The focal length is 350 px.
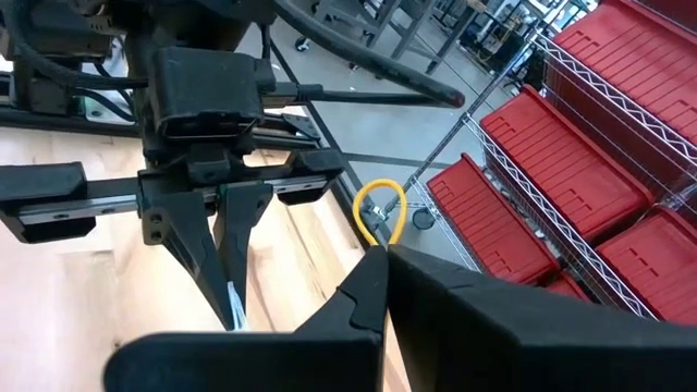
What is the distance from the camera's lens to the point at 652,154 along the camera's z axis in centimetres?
97.6

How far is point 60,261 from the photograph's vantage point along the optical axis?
315mm

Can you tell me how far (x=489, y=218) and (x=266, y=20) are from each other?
4.079 ft

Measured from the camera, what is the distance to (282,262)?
17.32 inches

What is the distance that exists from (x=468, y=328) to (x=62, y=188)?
0.195 meters

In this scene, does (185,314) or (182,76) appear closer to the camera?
(182,76)

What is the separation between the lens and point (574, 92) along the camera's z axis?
111.9cm

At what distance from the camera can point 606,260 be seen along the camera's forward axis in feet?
3.171

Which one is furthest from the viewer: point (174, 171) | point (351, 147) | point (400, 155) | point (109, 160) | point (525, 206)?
point (400, 155)

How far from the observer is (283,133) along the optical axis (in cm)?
61.1

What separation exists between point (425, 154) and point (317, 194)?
8.241 feet

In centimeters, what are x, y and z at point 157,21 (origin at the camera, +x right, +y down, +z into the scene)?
(-12.0, -11.0, 21.6)

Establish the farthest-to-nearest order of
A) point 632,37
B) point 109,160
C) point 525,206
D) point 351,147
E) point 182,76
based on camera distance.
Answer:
point 351,147 → point 525,206 → point 632,37 → point 109,160 → point 182,76

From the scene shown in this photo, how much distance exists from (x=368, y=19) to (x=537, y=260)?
2.678m

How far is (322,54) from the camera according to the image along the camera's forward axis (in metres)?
3.020

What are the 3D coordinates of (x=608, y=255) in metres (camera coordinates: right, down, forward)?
(0.716, 0.159, 0.968)

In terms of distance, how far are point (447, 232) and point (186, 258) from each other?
50.79 inches

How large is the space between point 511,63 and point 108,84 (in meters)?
1.234

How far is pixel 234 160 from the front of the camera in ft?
0.725

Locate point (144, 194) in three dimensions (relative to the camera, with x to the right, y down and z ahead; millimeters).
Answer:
(-112, -2, 191)

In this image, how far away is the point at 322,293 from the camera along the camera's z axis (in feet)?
1.439

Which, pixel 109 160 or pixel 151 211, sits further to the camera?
pixel 109 160

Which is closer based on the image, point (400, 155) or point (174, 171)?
point (174, 171)
